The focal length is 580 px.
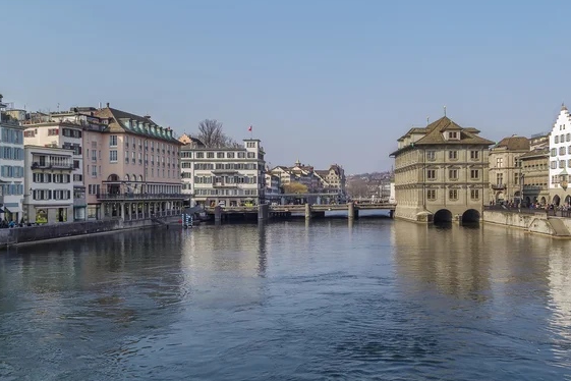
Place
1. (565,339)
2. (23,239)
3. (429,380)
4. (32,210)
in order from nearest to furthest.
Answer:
(429,380) < (565,339) < (23,239) < (32,210)

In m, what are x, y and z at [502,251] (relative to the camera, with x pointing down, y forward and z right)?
(6.07, 57.88, 21.70)

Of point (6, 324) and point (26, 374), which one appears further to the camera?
point (6, 324)

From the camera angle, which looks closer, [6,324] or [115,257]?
[6,324]

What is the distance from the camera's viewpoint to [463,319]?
29.2 metres

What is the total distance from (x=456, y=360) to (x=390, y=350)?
2.65 metres

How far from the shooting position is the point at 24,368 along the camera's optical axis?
874 inches

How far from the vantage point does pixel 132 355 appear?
23.8 m

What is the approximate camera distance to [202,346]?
975 inches

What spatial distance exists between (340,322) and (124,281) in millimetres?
18959

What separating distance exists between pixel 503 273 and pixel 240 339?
84.2ft

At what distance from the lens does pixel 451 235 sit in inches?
3057

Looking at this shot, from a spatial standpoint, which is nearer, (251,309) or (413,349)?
(413,349)

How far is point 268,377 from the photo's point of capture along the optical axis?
2128cm

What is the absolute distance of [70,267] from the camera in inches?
1899

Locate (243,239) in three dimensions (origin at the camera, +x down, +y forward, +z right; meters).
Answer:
(6.63, 77.30, -5.60)

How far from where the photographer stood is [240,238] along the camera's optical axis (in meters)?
79.1

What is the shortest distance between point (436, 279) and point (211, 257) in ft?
78.2

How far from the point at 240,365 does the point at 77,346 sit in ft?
24.9

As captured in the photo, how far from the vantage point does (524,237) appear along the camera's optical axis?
2821 inches

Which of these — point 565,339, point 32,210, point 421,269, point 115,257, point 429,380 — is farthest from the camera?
point 32,210

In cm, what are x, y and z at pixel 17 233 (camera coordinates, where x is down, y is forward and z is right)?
(492, 6519, -3042)

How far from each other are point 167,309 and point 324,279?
44.6 ft
